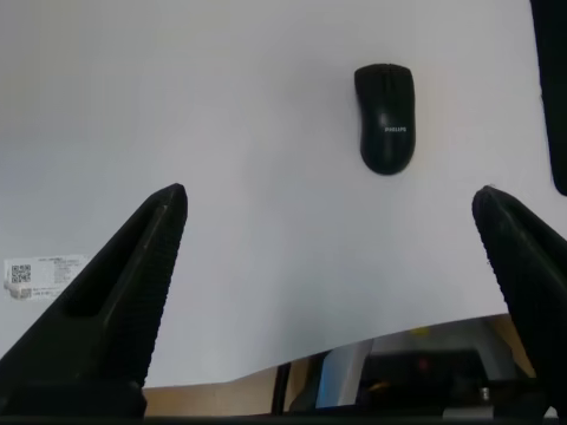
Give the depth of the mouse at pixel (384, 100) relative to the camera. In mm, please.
Measured from the camera, the mouse at pixel (384, 100) is 359 mm away.

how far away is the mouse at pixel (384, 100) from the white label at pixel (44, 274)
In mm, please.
The vector from the white label at pixel (44, 274) to the mouse at pixel (384, 100) has a length of 357 mm.

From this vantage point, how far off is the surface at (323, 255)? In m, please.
The surface at (323, 255) is at a depth of 0.373 m.

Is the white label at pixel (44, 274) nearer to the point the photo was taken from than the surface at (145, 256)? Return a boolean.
False

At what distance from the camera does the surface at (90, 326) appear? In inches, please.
Seen from the camera, the surface at (90, 326) lies at a depth of 2.9 in.

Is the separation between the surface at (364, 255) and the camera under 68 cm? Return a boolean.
True

